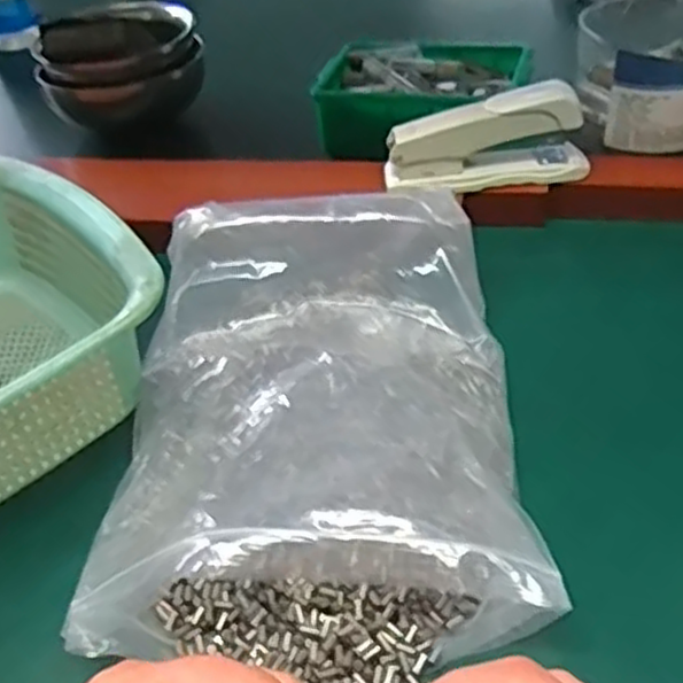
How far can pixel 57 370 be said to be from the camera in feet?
1.156

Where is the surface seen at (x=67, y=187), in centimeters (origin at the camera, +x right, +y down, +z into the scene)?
(-15.1, -8.4, 46.7)

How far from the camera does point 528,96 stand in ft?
1.697

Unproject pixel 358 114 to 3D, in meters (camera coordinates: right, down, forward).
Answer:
(0.012, -0.166, 0.628)

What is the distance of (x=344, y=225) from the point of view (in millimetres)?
447

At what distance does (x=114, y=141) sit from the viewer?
2.335 ft

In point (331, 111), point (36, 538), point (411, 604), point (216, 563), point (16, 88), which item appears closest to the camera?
point (216, 563)

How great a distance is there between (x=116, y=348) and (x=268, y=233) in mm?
105

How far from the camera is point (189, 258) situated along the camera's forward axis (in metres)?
0.450

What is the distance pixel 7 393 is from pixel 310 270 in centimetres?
17.4

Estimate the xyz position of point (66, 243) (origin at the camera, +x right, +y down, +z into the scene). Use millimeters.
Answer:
(-164, -58, 504)

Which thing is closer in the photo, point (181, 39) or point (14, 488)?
point (14, 488)

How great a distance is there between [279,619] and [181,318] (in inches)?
7.34

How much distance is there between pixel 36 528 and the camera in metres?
0.383

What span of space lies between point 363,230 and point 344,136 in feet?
0.681

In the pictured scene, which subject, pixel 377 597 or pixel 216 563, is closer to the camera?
pixel 216 563

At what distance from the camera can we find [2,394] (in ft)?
1.116

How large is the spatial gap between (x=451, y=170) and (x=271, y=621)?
1.046 ft

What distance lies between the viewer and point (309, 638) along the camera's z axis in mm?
318

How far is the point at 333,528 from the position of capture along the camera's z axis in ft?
1.022

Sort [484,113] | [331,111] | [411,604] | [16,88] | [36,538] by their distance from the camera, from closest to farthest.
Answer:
1. [411,604]
2. [36,538]
3. [484,113]
4. [331,111]
5. [16,88]

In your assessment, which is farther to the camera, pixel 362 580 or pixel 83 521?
pixel 83 521

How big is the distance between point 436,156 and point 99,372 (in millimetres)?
262
